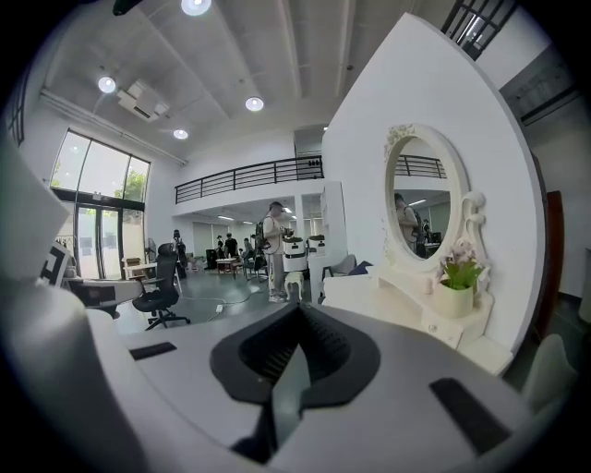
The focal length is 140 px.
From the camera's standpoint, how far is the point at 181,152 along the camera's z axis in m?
4.370

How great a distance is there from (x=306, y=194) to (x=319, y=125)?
8.396 feet

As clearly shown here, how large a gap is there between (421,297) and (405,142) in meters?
0.681

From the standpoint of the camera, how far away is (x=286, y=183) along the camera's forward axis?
4.082m

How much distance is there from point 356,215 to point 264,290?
7.708 ft

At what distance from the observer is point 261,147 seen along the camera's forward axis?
4.246 meters

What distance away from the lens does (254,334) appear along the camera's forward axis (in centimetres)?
6.3

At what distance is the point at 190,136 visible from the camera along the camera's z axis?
400.0cm

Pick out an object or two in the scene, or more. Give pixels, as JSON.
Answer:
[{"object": "small knobbed drawer", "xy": [432, 326]}]

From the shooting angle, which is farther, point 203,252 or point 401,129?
point 203,252

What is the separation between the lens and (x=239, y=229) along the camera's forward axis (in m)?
5.810

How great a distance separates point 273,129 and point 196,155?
3.384 m

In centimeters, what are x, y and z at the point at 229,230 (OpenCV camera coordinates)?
(-308.2, -25.4, 580.5)

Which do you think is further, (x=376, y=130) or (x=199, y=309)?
(x=199, y=309)

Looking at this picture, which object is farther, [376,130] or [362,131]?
[362,131]

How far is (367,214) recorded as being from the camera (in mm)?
1157

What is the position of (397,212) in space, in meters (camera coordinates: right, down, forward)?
(0.580, -0.138, 0.721)

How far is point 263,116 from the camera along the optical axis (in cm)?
390.6
